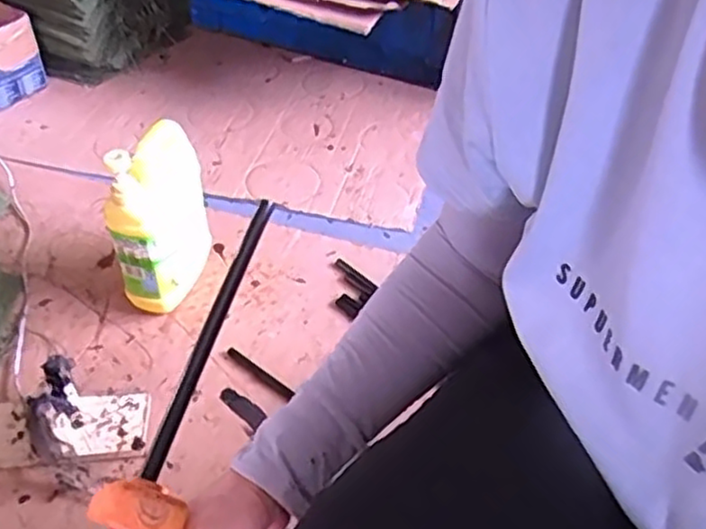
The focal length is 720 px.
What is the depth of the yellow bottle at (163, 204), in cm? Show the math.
Endpoints: (143, 134), (171, 311)
Actual span ≈ 22.7 cm
Span in the image = √((171 − 143)² + (311 − 134)²) = 179 px
Depth = focal length × actual span ÷ span in the image = 720 × 22.7 ÷ 179 = 91.3 cm
